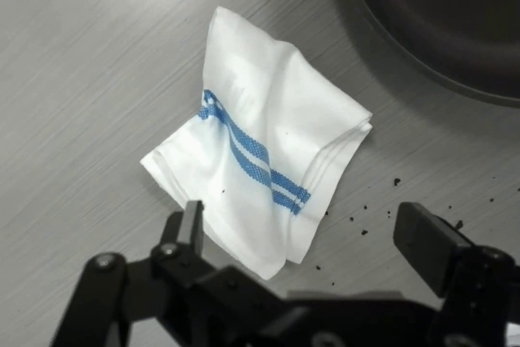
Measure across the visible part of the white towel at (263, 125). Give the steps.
True size ≈ 15.9 cm
Edge pixels: (207, 234), (301, 54)
Size in pixels = √((301 − 207)² + (234 − 54)²) = 203 px
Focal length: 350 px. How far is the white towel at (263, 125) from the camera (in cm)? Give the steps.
Distance = focal length × true size / size in pixels = 350 × 15.9 / 203 = 27.4 cm
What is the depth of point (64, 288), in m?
0.347
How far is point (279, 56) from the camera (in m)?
0.251
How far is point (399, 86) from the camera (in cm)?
27.4
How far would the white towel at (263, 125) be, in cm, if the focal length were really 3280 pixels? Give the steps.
Distance = focal length × true size / size in pixels = 3280 × 15.9 / 203 = 256.9 cm
